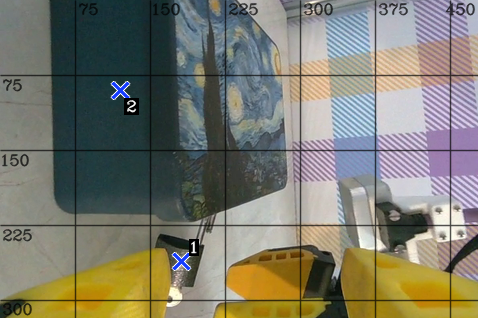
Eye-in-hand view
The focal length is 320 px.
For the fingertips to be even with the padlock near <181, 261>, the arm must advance 8.3 cm.
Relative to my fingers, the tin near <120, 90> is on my left.
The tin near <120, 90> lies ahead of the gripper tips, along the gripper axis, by 6.9 cm.
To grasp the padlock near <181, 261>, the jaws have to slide left.
